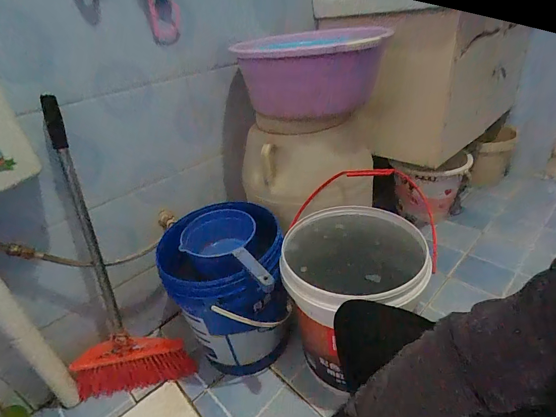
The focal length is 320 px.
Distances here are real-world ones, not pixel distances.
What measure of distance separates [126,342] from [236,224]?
1.329 feet

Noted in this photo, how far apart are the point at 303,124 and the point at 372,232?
1.008 ft

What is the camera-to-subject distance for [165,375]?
0.85 m

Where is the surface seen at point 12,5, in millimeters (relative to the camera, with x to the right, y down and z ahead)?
(-492, -375, 594)

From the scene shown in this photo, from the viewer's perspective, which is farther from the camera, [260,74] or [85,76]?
[260,74]

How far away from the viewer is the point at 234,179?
1022 millimetres

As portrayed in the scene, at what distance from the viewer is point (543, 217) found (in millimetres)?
1368

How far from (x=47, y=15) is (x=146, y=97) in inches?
8.66

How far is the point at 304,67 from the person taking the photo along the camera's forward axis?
0.72 meters

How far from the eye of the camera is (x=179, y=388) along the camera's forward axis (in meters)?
0.84

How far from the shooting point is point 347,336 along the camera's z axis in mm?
489

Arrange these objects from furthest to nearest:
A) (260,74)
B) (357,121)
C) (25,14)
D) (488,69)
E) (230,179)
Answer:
(488,69) > (230,179) > (357,121) > (260,74) > (25,14)

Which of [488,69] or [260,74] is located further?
[488,69]

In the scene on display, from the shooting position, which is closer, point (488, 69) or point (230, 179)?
point (230, 179)

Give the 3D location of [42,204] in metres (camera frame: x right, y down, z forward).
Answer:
(-0.504, -0.008, 0.687)

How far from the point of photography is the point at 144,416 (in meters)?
0.80

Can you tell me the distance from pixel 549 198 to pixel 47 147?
1.81m

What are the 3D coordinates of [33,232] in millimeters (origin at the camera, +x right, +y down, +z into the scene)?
(-517, 52, 677)

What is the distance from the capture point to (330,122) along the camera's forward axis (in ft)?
2.65

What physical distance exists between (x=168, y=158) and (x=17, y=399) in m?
0.71

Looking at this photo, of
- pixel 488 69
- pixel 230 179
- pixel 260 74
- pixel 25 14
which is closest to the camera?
pixel 25 14

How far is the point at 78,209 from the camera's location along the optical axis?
684mm

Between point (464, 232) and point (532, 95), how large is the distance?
0.66 metres
